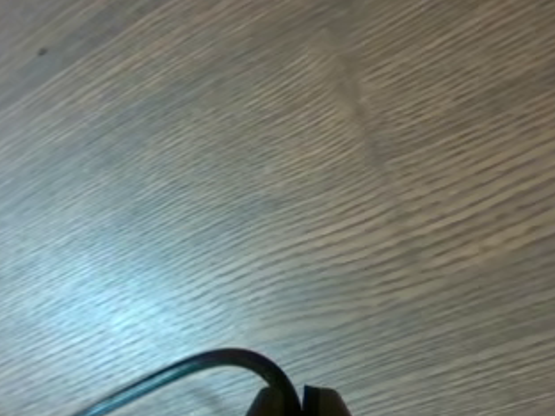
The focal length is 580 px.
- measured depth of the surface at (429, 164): 7.8 inches
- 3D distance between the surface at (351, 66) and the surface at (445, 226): 2.6 inches
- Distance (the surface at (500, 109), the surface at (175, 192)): 5.1 inches
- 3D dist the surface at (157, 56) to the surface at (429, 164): 4.8 inches
